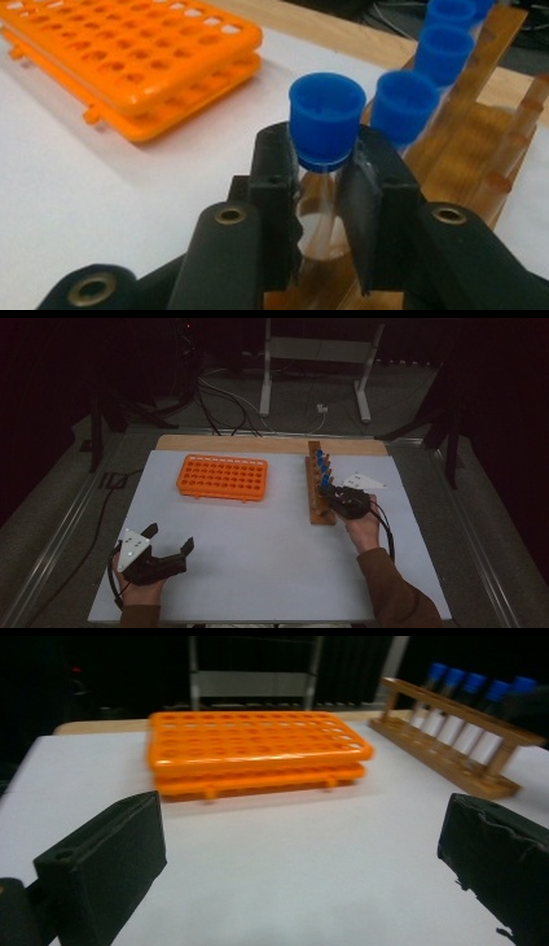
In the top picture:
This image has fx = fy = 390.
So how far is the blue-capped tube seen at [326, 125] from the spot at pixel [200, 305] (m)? 0.034
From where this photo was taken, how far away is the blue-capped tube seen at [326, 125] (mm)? 66
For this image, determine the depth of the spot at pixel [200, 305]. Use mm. 51
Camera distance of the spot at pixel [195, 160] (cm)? 25.8
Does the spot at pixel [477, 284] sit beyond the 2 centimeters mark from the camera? Yes
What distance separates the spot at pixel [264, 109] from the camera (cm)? 29.4
